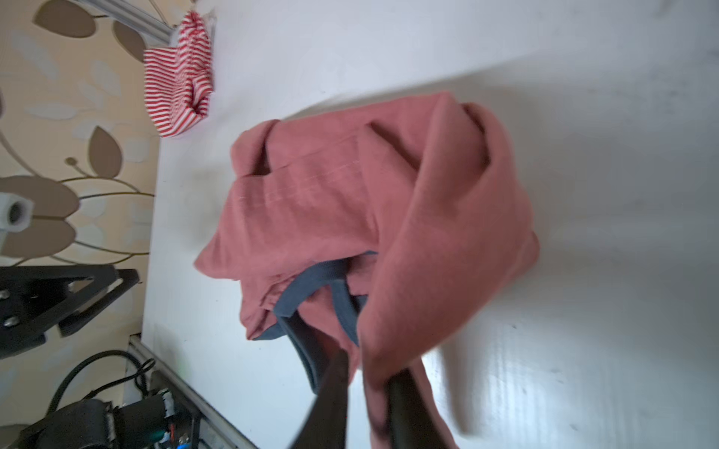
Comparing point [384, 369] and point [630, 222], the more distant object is point [630, 222].
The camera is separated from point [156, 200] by 23.2 in.
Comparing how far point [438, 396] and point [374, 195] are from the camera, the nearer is point [374, 195].
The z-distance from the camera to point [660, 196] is 4.8 in.
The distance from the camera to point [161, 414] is 15.4 in.
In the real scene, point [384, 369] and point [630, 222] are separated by 5.6 in, point to point.
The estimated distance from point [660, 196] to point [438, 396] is 6.5 in.
